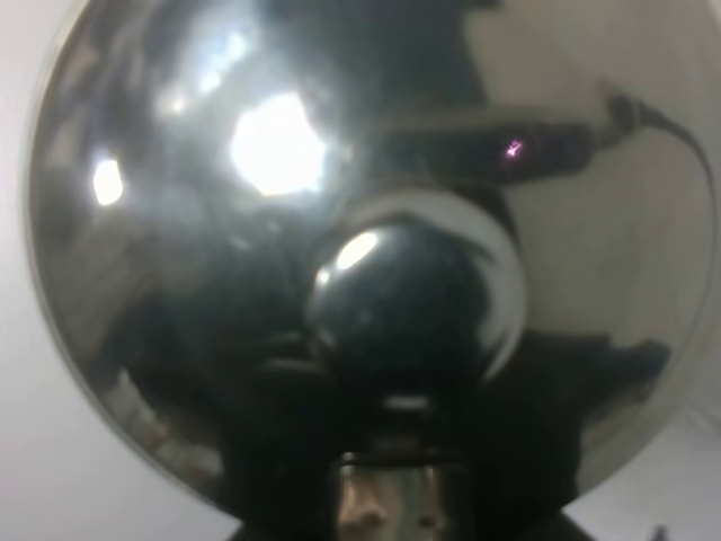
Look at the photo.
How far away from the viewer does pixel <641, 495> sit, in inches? 9.6in.
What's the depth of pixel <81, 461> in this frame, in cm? 22.7cm.
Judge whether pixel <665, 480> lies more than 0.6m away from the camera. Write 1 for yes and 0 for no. 0
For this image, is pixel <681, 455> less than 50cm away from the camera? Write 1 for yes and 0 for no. 1
